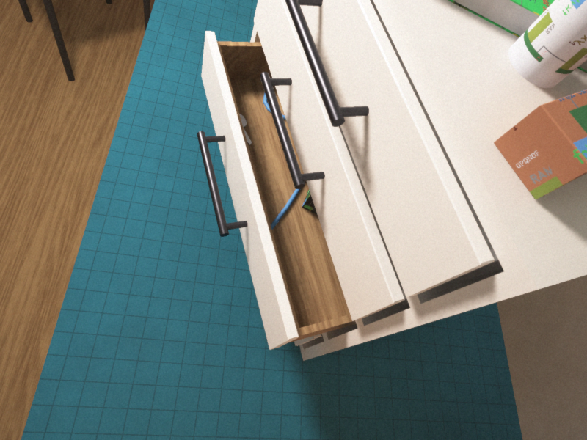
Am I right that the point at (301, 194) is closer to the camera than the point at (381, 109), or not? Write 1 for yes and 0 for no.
0

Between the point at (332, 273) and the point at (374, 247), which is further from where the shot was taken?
The point at (332, 273).

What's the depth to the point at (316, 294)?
Around 0.508 meters.

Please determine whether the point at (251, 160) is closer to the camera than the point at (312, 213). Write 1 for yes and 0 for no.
1

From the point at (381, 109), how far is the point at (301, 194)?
Around 0.276 meters.

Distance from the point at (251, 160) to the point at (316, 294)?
Around 0.194 meters.

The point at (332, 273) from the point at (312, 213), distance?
Around 0.092 meters.

